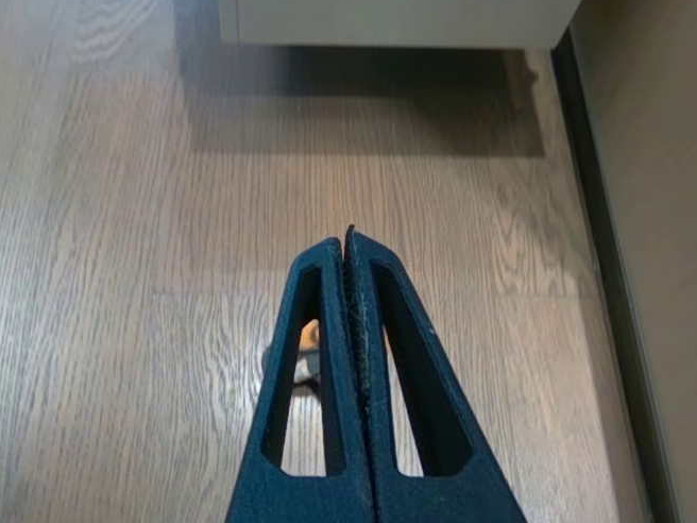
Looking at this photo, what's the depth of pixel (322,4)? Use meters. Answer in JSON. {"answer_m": 0.716}
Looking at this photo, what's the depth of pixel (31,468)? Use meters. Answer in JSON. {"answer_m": 0.641}
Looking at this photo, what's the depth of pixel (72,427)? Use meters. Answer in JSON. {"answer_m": 0.662}
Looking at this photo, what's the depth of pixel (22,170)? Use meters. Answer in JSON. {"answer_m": 0.783}
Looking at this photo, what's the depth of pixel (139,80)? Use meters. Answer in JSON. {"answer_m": 0.861}
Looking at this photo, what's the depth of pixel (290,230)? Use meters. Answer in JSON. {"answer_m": 0.791}
